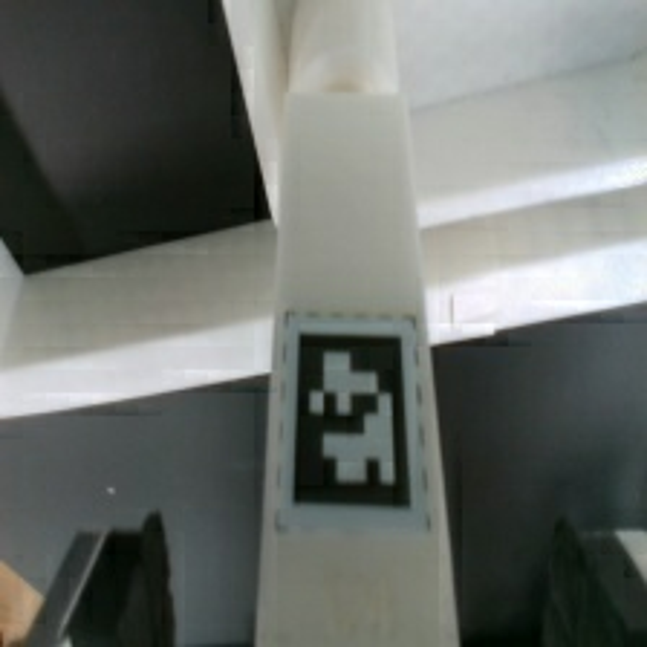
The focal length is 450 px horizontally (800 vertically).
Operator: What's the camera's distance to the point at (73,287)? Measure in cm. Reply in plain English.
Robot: Somewhere near 19.8 cm.
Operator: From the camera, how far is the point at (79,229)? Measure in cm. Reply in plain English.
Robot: Roughly 19.5 cm.
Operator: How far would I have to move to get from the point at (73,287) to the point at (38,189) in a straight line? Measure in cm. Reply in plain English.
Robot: My estimate is 2.7 cm.
